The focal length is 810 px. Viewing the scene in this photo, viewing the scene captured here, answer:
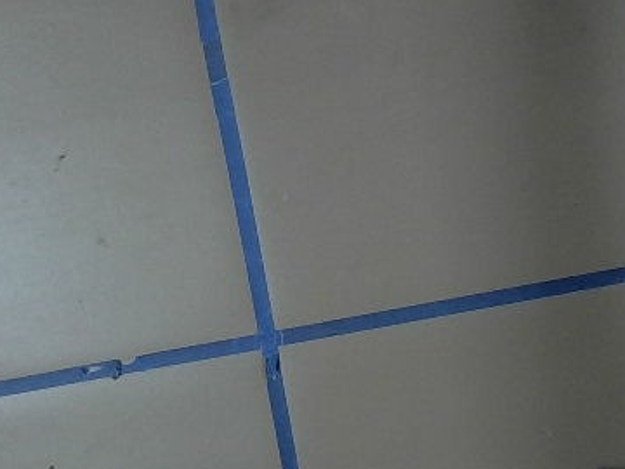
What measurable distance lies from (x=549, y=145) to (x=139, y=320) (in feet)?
0.850

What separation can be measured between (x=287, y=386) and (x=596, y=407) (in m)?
0.196

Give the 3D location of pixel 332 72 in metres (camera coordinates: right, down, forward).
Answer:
(0.011, -0.090, 0.443)

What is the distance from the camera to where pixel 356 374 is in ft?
1.639

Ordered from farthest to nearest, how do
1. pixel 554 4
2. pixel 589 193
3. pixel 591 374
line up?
pixel 591 374, pixel 589 193, pixel 554 4

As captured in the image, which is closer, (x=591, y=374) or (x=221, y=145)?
(x=221, y=145)

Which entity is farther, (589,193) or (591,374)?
(591,374)

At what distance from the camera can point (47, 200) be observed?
45.1cm

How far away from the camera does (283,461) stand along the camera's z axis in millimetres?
514

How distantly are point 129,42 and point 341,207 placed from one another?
0.150 meters

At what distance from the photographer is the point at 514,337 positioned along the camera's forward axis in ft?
1.644

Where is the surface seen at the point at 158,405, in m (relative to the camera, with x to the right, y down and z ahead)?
(-0.094, 0.104, 0.495)

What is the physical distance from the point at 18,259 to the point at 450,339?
260 mm

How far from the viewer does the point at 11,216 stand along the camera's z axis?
452mm

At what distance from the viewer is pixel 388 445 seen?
516 mm

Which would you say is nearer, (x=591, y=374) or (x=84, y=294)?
(x=84, y=294)

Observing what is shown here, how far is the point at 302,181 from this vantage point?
46.0 centimetres

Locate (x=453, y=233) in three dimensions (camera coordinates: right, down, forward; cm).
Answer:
(8.3, -0.1, 47.7)

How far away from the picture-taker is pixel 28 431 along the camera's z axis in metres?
0.493

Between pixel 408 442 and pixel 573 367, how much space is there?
0.112m

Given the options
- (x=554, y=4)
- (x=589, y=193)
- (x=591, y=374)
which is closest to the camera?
(x=554, y=4)

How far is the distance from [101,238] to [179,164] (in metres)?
0.063

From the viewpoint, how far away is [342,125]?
45.3cm
